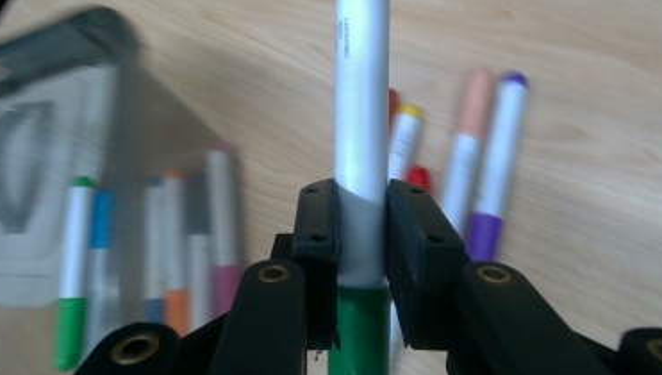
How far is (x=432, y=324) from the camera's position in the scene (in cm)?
7.8

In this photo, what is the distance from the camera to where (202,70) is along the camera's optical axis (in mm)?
322

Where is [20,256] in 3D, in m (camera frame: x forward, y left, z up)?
(0.320, 0.264, -0.058)

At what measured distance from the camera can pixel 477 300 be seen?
0.214 ft

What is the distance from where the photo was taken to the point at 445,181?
0.784 feet

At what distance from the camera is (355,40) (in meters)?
0.097

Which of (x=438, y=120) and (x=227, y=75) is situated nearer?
(x=438, y=120)

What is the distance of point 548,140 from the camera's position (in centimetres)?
22.8

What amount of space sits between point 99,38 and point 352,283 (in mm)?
181

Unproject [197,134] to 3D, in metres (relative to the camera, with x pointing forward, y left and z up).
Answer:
(0.306, 0.106, 0.042)

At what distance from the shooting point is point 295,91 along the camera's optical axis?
0.289 m

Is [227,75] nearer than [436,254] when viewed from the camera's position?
No

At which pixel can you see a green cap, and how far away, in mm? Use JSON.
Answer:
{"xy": [359, 350], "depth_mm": 94}

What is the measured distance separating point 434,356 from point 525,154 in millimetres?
128

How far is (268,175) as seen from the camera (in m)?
0.277

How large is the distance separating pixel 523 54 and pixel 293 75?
156 millimetres

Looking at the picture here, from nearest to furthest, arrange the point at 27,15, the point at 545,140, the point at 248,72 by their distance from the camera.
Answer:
the point at 545,140 → the point at 248,72 → the point at 27,15

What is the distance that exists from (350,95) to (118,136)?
11.69 inches
